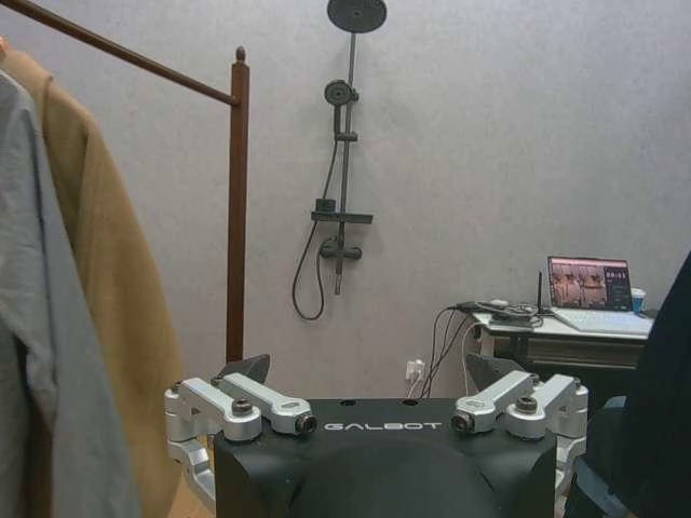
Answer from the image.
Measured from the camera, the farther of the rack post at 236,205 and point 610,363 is point 610,363.
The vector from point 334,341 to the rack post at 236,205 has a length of 1.03 meters.
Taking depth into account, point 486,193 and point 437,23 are 0.79 meters apart.
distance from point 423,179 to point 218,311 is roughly 1.15 meters
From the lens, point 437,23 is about 1.88 meters away.
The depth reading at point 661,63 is 1.87 meters.
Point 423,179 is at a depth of 1.95 meters.
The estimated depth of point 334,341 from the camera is 2.03 meters.
